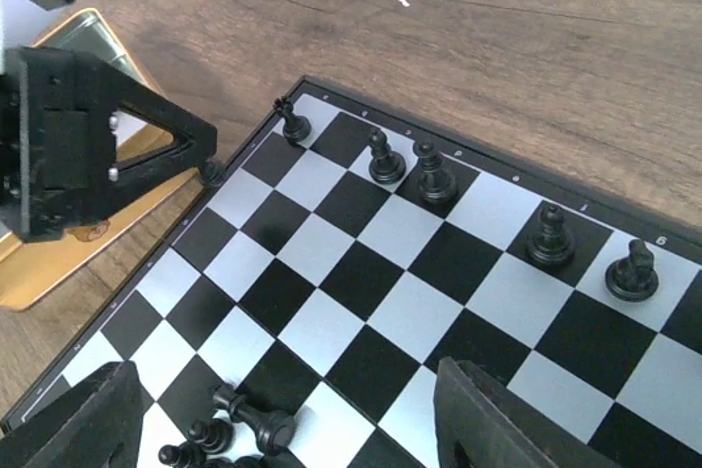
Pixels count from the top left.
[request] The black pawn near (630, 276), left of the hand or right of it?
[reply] right
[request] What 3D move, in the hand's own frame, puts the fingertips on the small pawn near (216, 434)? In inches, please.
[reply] left 1.2 in; down 4.7 in; forward 3.7 in
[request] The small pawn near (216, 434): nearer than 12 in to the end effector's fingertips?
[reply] yes
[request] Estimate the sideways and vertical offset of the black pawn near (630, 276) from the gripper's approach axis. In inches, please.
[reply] right 5.1 in; down 1.3 in
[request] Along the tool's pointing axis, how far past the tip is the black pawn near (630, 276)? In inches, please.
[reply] 3.6 in
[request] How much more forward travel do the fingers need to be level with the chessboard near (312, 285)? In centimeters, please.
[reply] 14.7 cm
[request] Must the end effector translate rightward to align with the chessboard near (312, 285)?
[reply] yes
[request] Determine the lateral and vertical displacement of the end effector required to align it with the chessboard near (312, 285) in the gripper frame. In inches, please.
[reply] right 0.5 in; down 2.9 in
